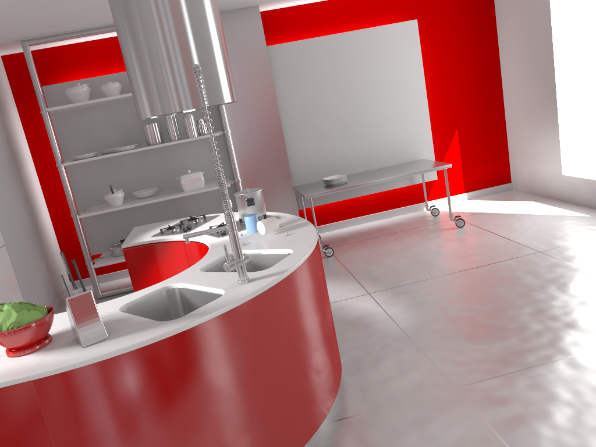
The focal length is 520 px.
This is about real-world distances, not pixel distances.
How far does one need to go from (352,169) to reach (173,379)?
14.2 feet

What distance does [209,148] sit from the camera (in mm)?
5564

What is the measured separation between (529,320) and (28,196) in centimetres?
473

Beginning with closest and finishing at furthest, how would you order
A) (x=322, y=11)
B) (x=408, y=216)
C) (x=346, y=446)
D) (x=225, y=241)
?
(x=346, y=446), (x=225, y=241), (x=322, y=11), (x=408, y=216)

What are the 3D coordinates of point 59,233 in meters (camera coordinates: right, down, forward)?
(-2.67, 0.11, 5.77)

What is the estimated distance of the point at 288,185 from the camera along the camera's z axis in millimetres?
5713

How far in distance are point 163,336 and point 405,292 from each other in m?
2.56

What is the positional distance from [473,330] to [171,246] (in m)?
2.00

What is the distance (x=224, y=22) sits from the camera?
5.28 metres

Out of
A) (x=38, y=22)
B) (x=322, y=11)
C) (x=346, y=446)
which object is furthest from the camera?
(x=322, y=11)

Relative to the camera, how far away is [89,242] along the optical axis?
5552 mm

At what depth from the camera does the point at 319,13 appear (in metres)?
5.77

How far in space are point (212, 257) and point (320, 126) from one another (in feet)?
11.0

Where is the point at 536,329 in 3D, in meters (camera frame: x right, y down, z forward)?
(1.44, 0.64, 3.11)

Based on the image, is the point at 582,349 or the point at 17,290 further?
the point at 17,290

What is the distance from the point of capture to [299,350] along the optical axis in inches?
90.6

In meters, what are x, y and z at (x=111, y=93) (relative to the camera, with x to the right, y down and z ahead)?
(-1.78, -1.23, 4.91)

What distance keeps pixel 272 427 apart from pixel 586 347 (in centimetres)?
181

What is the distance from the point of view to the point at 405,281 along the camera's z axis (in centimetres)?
423

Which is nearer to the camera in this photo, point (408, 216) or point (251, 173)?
point (251, 173)

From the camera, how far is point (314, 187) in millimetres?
5453

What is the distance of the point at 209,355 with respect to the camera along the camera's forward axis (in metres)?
1.93

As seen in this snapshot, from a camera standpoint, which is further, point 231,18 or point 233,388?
point 231,18
